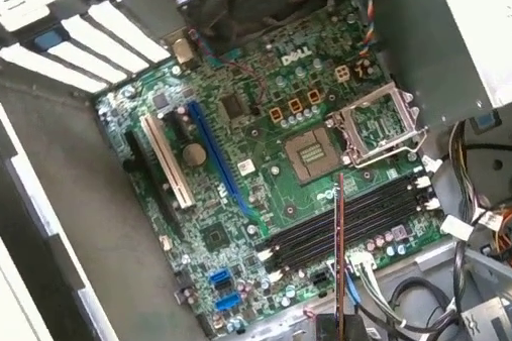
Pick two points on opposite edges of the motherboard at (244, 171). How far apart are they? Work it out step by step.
True span ~ 24.9 cm
Endpoints: (146, 214), (408, 102)
Apparent span = sqrt((408 - 146)**2 + (214 - 102)**2) = 285 px
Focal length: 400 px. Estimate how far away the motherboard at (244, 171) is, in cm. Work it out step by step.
Distance from the camera = focal length * true span / apparent span = 400 * 24.9 / 285 = 34.9 cm
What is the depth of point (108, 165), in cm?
33.8
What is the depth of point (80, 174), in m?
0.294
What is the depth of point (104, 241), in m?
0.286
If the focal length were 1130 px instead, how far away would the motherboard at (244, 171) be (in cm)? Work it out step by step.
Distance from the camera = focal length * true span / apparent span = 1130 * 24.9 / 285 = 98.7 cm
